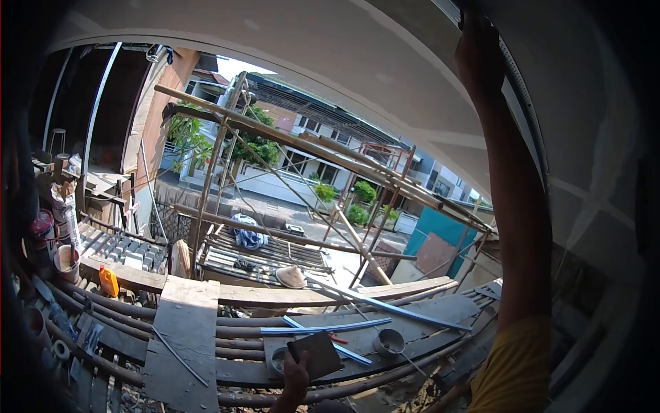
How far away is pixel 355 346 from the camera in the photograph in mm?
991

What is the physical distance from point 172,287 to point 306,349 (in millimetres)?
958

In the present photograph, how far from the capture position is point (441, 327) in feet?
4.417

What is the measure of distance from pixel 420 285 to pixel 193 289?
1969mm

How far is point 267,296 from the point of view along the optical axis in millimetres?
1195

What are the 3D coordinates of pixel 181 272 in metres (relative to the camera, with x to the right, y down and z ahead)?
(-2.557, 1.118, 2.863)

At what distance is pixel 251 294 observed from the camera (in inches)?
45.74

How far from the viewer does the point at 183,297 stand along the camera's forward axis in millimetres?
872

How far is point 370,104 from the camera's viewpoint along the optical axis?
1.179 meters

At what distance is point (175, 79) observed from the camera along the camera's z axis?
2.453 metres

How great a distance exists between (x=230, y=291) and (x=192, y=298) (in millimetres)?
247

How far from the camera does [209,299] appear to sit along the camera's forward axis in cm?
95.0

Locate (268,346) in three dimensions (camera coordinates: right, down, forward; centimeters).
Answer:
(-29.8, 66.5, 82.5)

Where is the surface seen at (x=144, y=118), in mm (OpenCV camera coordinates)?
(-2777, -1329, 2022)

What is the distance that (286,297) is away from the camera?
4.058ft
